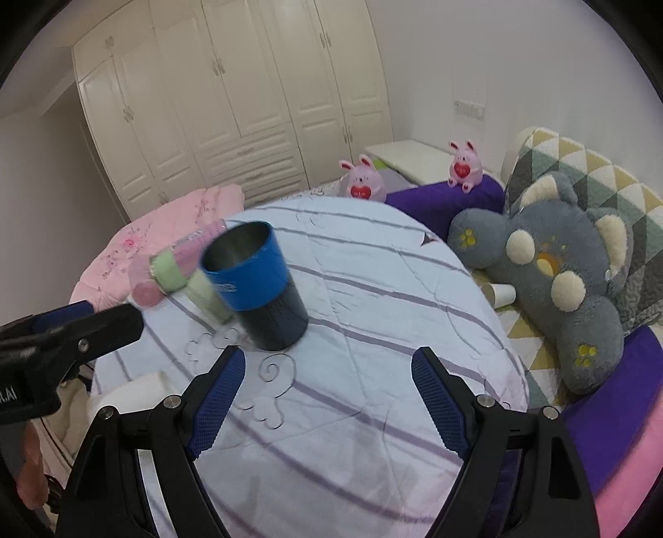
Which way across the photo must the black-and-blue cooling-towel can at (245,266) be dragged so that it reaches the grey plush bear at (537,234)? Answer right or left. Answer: right
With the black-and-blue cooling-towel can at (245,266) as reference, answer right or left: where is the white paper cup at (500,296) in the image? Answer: right
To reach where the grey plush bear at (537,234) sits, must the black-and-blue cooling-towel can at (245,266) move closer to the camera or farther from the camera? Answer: farther
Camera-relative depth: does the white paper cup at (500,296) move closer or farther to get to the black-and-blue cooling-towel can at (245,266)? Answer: closer
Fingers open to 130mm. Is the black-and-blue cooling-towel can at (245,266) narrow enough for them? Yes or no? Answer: Yes
